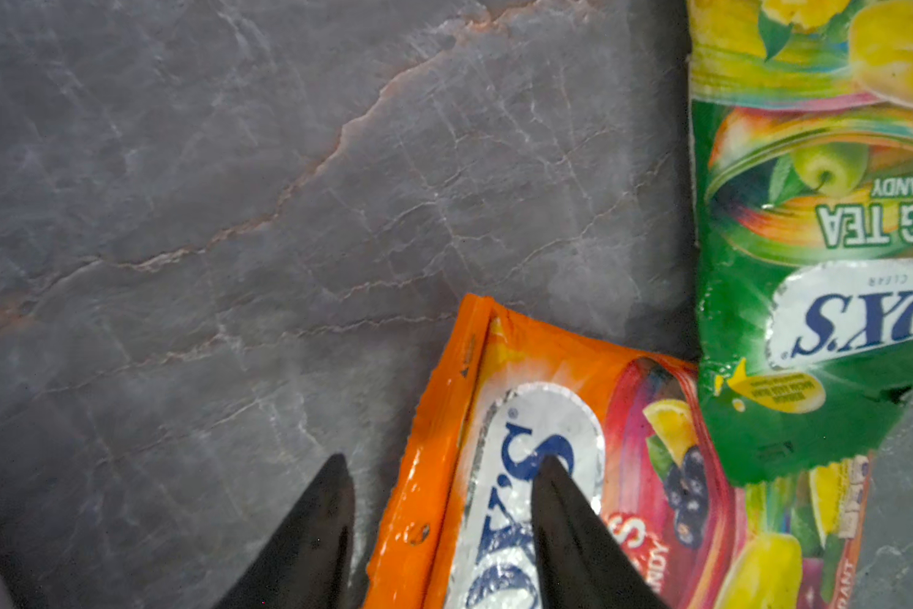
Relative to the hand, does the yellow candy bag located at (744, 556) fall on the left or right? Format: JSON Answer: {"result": "right"}
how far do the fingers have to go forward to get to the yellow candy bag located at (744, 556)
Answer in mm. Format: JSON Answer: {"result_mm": 7}
